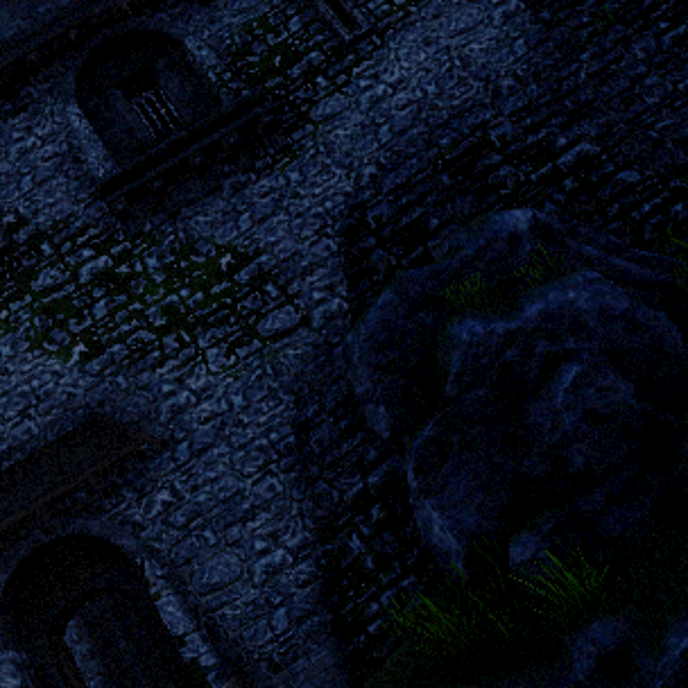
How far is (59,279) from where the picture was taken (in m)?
14.6

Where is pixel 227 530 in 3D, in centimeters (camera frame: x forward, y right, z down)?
(1299, -218, 344)

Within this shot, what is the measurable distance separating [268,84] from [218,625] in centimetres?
1134

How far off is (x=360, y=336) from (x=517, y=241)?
284 centimetres

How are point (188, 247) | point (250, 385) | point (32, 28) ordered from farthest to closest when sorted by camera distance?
point (32, 28) > point (188, 247) > point (250, 385)

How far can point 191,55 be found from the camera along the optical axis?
16427 millimetres

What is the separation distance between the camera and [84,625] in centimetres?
1743

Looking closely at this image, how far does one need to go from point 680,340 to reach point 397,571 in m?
5.38

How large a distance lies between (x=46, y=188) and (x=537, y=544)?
12298 millimetres

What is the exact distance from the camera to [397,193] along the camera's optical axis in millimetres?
14942

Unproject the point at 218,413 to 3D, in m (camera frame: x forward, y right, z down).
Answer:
(13.71, -2.46, 1.34)

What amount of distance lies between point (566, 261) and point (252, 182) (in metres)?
6.66

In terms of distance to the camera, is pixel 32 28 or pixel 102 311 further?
pixel 32 28

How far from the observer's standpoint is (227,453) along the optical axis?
44.1ft

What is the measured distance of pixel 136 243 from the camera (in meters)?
14.9

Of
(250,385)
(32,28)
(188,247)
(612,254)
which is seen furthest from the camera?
(32,28)

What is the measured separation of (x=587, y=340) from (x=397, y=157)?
705cm

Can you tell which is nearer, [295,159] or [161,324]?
[161,324]

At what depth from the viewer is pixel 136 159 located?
1486 cm

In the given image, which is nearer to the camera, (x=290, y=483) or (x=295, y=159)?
(x=290, y=483)

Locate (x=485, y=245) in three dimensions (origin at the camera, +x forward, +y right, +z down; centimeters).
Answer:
(1206, 216, -154)

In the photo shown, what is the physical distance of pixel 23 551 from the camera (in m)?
12.6

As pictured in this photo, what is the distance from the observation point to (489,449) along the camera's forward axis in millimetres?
10153
